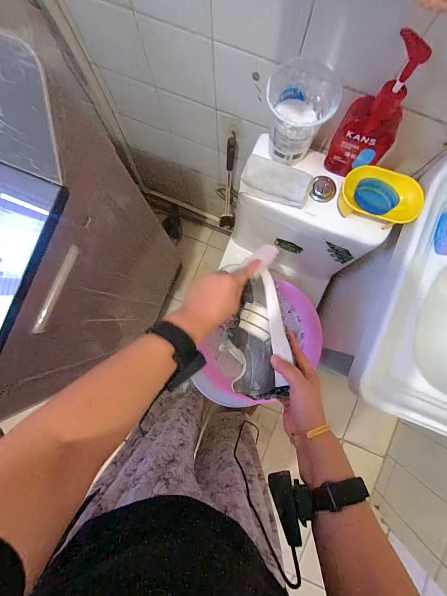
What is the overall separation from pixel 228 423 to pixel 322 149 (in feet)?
3.14

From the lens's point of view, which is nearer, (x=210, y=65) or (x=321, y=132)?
(x=210, y=65)

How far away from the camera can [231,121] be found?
65.1 cm

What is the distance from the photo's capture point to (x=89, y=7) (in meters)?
0.53

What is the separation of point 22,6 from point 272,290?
828 millimetres

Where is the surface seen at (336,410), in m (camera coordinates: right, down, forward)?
(0.545, 0.541, 1.299)

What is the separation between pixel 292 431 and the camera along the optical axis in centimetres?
38.1

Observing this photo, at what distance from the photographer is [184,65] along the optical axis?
570 millimetres

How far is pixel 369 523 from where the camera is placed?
30.9 cm

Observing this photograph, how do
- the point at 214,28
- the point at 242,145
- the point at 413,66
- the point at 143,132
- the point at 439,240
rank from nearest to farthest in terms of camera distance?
the point at 413,66 < the point at 214,28 < the point at 439,240 < the point at 242,145 < the point at 143,132

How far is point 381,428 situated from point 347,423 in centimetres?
14.6

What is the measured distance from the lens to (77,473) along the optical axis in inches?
9.56

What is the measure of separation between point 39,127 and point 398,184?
1.994ft

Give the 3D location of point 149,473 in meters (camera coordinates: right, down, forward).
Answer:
(-0.134, 0.318, 0.489)

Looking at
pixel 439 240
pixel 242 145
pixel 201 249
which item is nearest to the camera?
pixel 439 240

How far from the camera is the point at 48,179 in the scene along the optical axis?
34.6 cm

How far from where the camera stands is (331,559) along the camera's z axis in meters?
0.31

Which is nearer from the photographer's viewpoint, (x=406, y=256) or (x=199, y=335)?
(x=199, y=335)

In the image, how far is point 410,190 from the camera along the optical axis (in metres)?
0.53

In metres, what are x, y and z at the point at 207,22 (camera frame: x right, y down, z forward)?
(-0.028, -0.473, 0.464)

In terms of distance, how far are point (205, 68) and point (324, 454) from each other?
72.7 centimetres

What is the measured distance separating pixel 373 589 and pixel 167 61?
0.91 m

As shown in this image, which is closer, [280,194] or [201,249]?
[280,194]
